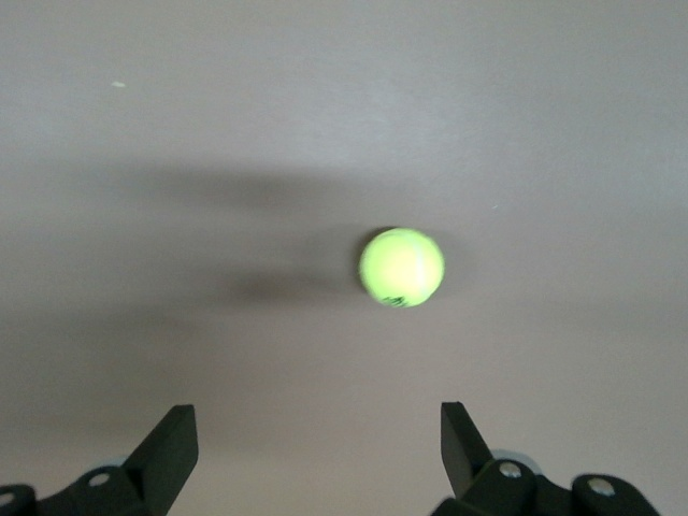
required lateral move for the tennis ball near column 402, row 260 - right
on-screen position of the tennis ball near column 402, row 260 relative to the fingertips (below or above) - above
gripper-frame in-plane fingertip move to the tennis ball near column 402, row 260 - right by 6 centimetres, up by 4 centimetres
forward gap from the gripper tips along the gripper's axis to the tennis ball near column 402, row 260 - 17 centimetres
